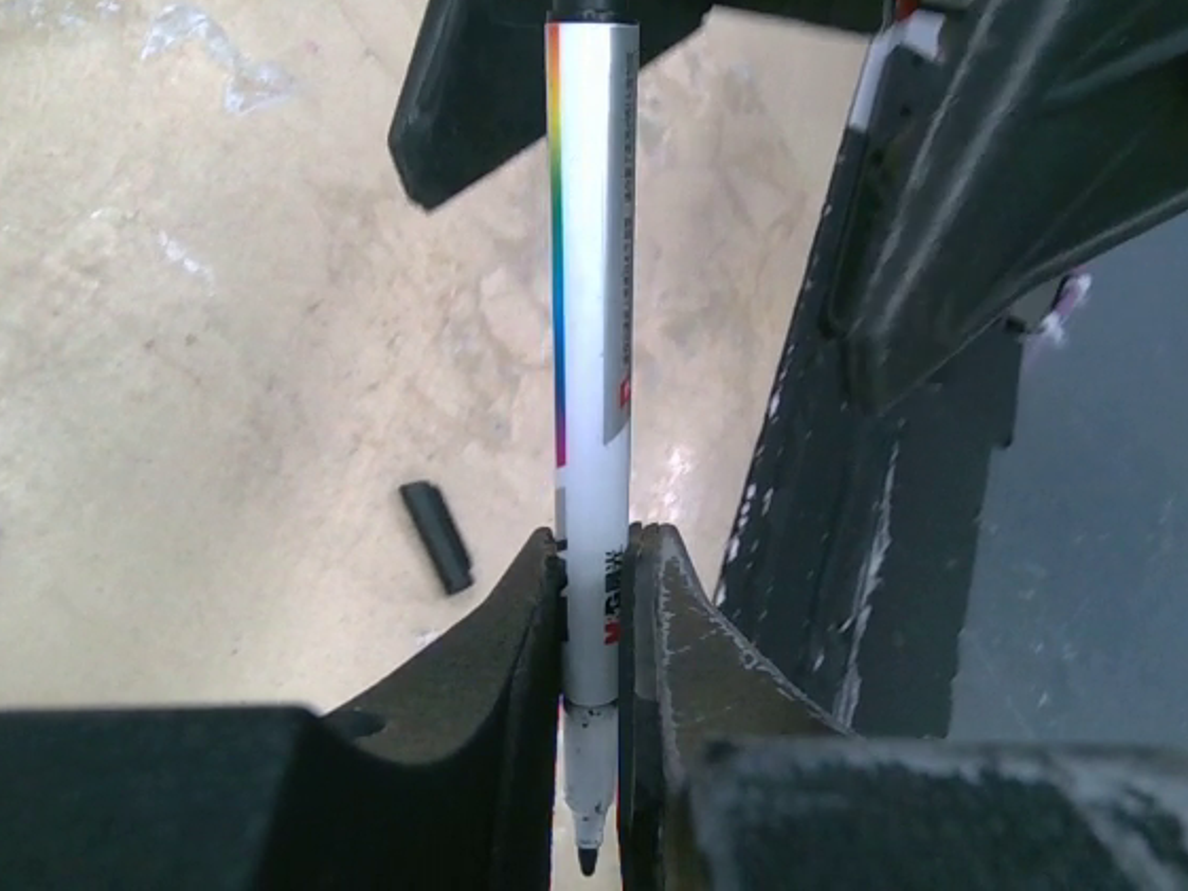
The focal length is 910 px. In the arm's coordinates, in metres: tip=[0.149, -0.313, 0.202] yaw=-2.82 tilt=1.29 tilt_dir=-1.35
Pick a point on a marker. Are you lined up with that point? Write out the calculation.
Marker: pixel (587, 299)
Where the gripper would land if lowered straight down: (438, 677)
Error right in the image ≈ -0.018 m (as if seen from straight overhead; perspective puts the point's pixel right of the landing spot)
Error up in the image ≈ 0.018 m
Image right, in the arm's axes = (cos(yaw), sin(yaw)) = (cos(-2.82), sin(-2.82)) = (-0.949, -0.316)
Image up, in the arm's axes = (-sin(yaw), cos(yaw)) = (0.316, -0.949)
Move = error right * image right + error up * image up = -0.018 * (-0.949, -0.316) + 0.018 * (0.316, -0.949) = (0.023, -0.011) m
Goal = tip + move = (0.149, -0.313) + (0.023, -0.011) = (0.172, -0.324) m
Distance to move = sqrt(0.023^2 + (-0.011)^2) = 0.025 m
Lined up (within 0.02 m)? 0.025 >= 0.02, so no
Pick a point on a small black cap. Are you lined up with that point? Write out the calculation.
Small black cap: pixel (435, 534)
Where the gripper would land if lowered straight down: (438, 677)
Error right in the image ≈ -0.008 m
Error up in the image ≈ 0.047 m
Image right, in the arm's axes = (cos(yaw), sin(yaw)) = (cos(-2.82), sin(-2.82)) = (-0.949, -0.316)
Image up, in the arm's axes = (-sin(yaw), cos(yaw)) = (0.316, -0.949)
Move = error right * image right + error up * image up = -0.008 * (-0.949, -0.316) + 0.047 * (0.316, -0.949) = (0.022, -0.042) m
Goal = tip + move = (0.149, -0.313) + (0.022, -0.042) = (0.171, -0.355) m
Distance to move = sqrt(0.022^2 + (-0.042)^2) = 0.047 m
Lined up (within 0.02 m)? 0.047 >= 0.02, so no
